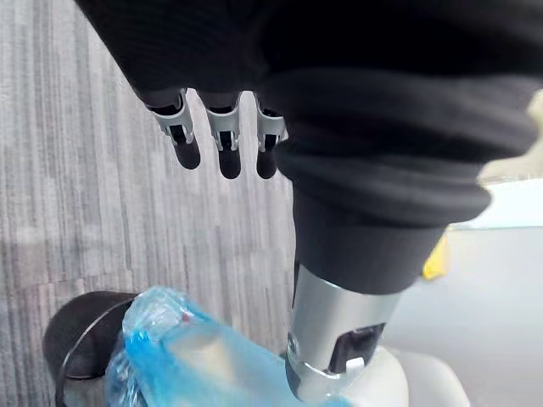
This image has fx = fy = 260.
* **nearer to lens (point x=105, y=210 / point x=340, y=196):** point x=340, y=196
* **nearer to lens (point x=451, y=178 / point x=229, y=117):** point x=451, y=178
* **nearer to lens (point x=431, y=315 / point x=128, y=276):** point x=128, y=276
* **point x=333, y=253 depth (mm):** 69
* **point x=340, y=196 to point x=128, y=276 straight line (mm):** 623
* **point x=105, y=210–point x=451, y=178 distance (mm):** 624
